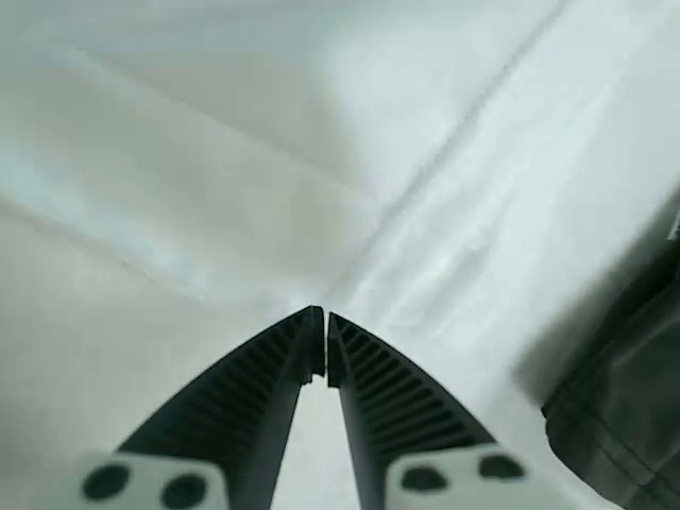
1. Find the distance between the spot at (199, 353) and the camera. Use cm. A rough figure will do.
Roughly 16cm.
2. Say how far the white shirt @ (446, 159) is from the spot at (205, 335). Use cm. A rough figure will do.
Roughly 10cm.
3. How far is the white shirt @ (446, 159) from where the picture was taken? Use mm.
Roughly 152mm.
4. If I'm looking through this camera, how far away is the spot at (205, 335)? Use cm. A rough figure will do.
Roughly 16cm.
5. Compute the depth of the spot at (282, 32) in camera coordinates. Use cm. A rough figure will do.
Roughly 14cm.
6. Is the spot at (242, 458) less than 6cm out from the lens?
No.
